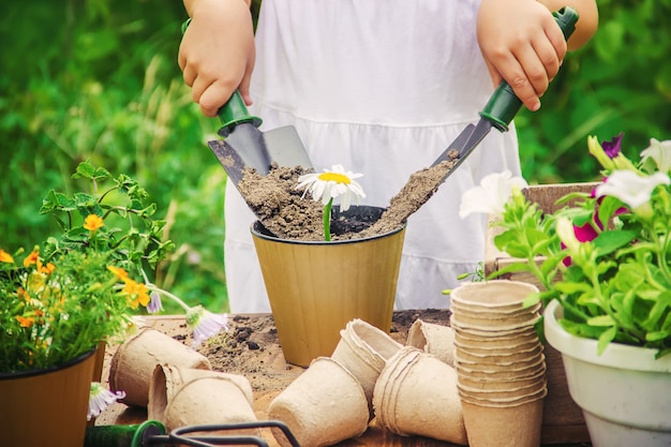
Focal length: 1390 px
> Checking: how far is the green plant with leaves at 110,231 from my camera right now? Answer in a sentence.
The camera is 1126 mm from the green plant with leaves at 110,231.
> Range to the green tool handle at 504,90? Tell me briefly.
About 1251 mm from the camera.
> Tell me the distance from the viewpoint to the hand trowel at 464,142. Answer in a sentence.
Its depth is about 1215 mm.
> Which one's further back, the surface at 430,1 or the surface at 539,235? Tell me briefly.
Farther: the surface at 430,1
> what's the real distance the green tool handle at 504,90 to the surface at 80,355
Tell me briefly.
Roughly 486 mm.
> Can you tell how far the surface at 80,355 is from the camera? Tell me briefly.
Estimated at 963 mm.
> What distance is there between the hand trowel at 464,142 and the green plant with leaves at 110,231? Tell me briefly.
Close to 318 mm.
